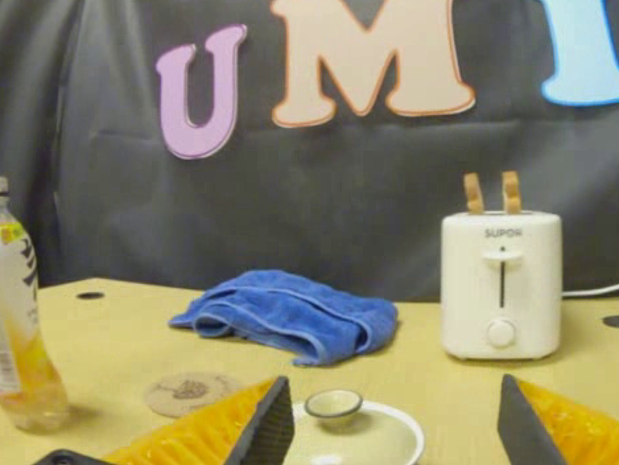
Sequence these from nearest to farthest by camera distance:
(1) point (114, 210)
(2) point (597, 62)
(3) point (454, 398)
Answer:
(3) point (454, 398) → (2) point (597, 62) → (1) point (114, 210)

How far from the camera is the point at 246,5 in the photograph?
2.783 ft

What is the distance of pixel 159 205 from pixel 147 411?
0.728 metres

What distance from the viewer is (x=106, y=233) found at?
99.5cm

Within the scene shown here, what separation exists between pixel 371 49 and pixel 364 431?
29.45 inches

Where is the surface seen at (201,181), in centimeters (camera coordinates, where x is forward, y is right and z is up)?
(94.8, -25.2, 12.7)

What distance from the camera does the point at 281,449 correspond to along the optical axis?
0.130m

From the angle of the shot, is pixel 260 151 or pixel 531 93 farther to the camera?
pixel 260 151

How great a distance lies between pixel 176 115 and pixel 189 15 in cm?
30.3

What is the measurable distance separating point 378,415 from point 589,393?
0.821 feet

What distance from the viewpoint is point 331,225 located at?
822 mm

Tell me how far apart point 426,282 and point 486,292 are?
0.349 metres

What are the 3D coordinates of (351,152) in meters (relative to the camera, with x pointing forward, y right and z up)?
(0.784, 0.077, 0.170)

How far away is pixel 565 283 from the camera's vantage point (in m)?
0.637

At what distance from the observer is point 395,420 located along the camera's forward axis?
19.5 cm

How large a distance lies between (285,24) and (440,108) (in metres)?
0.401

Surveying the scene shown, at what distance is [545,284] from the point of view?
0.388m

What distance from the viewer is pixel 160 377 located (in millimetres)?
422

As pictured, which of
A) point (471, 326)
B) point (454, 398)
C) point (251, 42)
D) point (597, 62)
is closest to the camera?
point (454, 398)

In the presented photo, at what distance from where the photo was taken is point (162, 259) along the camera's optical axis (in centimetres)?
99.9

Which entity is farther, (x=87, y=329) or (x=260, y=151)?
(x=260, y=151)

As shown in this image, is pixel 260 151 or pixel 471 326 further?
pixel 260 151

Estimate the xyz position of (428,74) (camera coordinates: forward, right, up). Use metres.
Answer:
(0.697, 0.205, 0.326)
